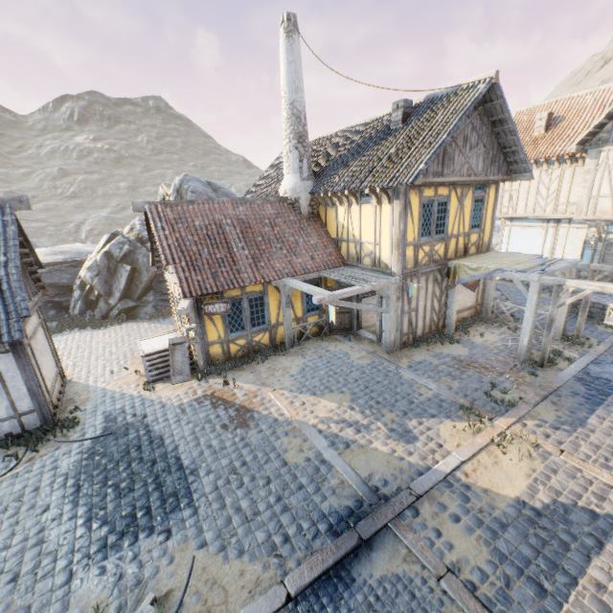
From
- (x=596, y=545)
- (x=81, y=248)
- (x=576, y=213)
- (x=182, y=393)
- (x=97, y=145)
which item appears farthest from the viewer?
(x=97, y=145)

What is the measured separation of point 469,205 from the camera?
11.8 metres

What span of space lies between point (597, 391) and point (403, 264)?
6.50 m

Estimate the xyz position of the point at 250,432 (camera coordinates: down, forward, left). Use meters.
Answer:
(3.26, 7.93, 1.45)

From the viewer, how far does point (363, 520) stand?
5539 mm

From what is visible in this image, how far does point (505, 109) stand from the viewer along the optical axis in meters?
10.1

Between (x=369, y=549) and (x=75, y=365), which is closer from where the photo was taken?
(x=369, y=549)

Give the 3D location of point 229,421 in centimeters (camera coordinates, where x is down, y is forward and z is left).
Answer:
(315, 837, 210)

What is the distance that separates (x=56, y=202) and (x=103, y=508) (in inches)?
2543

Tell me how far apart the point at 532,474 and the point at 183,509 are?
7072 millimetres

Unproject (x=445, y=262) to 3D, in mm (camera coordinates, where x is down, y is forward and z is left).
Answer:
(-1676, 11789, -5360)

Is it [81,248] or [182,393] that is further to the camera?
[81,248]

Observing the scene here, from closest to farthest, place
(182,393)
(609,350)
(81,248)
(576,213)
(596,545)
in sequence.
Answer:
(596,545) < (182,393) < (609,350) < (576,213) < (81,248)

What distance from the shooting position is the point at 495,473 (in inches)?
251

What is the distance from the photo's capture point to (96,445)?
307 inches

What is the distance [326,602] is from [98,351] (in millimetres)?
12786

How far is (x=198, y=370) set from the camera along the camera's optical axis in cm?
1065

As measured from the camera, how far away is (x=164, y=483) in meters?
6.61

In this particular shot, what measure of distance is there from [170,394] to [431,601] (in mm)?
8293

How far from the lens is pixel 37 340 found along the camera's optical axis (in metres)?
9.05

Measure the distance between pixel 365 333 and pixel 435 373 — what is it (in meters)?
3.51

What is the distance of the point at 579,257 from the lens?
582 inches

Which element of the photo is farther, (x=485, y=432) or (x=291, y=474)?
(x=485, y=432)
